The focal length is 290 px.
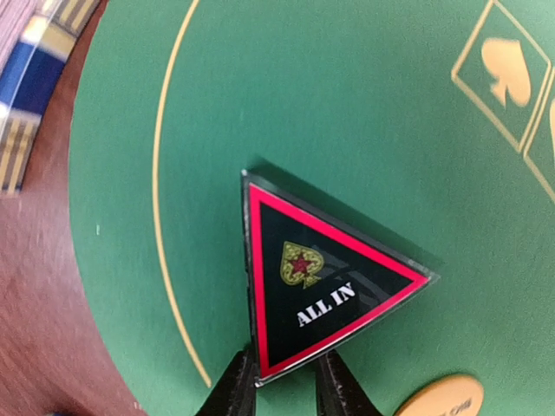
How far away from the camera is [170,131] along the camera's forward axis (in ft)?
0.28

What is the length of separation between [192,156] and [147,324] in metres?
0.06

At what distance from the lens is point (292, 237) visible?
0.277 ft

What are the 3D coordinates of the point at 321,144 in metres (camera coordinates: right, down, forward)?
(0.012, -0.019, 0.087)

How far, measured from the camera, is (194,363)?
92mm

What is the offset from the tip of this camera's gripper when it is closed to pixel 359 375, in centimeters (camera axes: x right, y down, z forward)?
(2.7, 0.9, 0.3)

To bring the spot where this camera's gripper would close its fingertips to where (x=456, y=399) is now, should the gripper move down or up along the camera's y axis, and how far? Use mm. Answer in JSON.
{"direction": "down", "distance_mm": 32}

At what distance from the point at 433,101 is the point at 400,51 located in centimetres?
2.0

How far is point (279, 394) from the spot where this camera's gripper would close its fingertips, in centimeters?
1.6

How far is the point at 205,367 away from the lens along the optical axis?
93mm

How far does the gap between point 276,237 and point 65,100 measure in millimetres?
92

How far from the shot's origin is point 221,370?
9.3 centimetres

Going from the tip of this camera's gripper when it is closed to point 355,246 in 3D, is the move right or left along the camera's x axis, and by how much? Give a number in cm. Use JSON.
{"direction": "right", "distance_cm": 2.0}

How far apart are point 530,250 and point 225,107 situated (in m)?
0.13

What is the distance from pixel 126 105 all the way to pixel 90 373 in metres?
0.11

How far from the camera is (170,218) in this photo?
87 millimetres

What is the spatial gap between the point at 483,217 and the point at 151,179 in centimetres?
11.6

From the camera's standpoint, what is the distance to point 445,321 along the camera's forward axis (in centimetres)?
9.4

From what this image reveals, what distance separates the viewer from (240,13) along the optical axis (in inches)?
3.23

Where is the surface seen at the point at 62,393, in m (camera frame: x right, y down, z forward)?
(-0.107, 0.092, 0.095)

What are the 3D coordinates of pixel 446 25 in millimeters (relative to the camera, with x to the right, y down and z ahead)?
(62, -68, 84)

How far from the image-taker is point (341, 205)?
8.9cm
